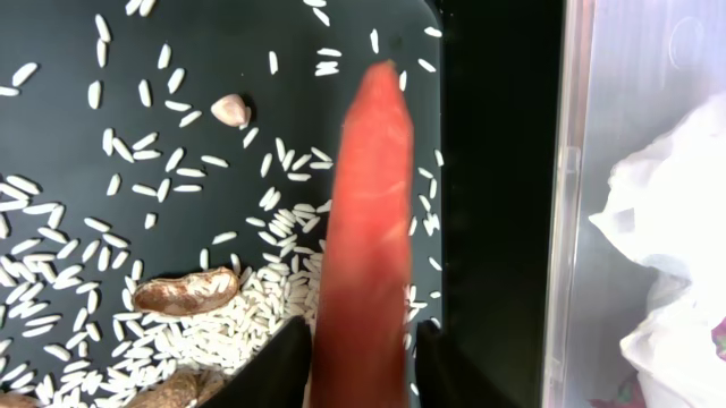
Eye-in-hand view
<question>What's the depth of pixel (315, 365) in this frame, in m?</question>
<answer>approximately 0.082 meters</answer>
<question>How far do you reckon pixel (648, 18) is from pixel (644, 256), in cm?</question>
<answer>approximately 9.5 centimeters</answer>
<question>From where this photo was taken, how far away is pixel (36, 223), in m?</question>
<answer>approximately 0.095 meters</answer>
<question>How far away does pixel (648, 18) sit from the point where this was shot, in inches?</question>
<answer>approximately 5.8 inches</answer>
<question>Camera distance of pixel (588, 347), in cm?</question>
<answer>approximately 15.7 centimeters</answer>
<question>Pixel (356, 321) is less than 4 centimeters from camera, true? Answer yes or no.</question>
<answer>no</answer>
